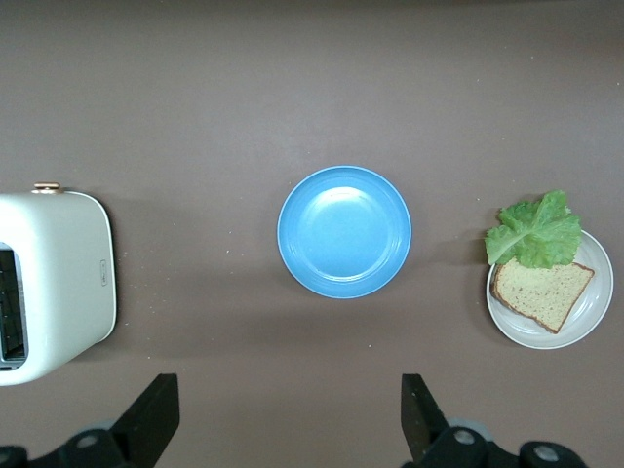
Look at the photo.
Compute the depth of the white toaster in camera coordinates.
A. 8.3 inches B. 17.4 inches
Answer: B
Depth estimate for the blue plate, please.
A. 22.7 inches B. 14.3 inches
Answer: A
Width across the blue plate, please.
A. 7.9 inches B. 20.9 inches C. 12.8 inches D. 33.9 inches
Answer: A
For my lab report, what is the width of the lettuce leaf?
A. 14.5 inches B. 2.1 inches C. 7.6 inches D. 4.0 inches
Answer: D
